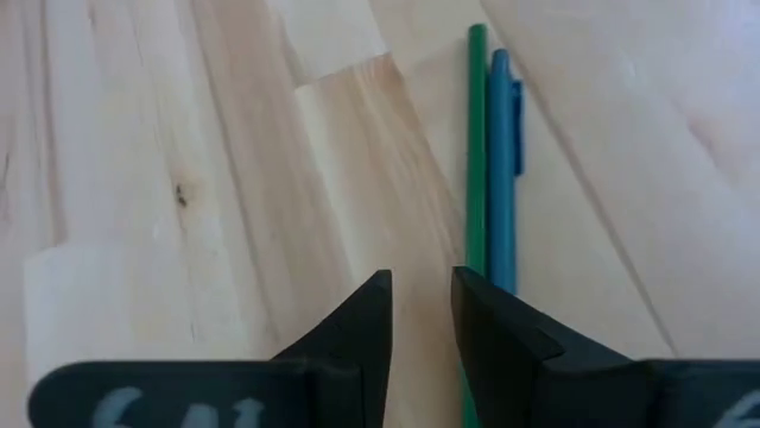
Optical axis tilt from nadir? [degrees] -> 18
